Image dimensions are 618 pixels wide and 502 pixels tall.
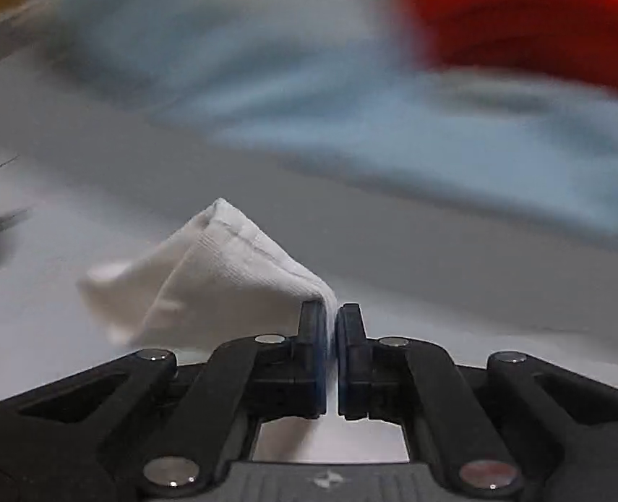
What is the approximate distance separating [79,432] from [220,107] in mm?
526

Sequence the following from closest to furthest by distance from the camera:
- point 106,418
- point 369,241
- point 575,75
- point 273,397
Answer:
1. point 106,418
2. point 273,397
3. point 369,241
4. point 575,75

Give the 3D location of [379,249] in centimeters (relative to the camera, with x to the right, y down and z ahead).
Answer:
(5.8, -0.1, 44.1)

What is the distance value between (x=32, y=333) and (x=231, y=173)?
0.244 metres

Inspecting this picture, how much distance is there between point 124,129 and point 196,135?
7.6cm

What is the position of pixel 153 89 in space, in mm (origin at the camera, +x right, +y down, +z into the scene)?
(-180, -181, 577)

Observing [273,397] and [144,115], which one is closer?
[273,397]

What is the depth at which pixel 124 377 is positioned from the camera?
3.49 inches

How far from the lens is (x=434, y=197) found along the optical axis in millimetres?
511

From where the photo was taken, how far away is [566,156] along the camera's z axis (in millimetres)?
528

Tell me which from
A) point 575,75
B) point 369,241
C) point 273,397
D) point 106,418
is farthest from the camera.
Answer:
point 575,75

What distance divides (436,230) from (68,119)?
15.51 inches

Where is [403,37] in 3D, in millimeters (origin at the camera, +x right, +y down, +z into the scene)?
(107, -240, 568)

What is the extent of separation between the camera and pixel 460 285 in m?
0.422

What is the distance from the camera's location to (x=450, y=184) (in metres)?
0.521

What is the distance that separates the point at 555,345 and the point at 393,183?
0.228 m

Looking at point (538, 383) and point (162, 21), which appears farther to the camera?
point (162, 21)

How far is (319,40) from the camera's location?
0.528 metres

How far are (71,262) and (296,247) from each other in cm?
17.7

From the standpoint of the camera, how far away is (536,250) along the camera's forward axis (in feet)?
1.532

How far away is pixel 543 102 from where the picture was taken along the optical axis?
0.533m

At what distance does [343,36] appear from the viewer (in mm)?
532

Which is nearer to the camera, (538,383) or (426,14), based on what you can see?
(538,383)
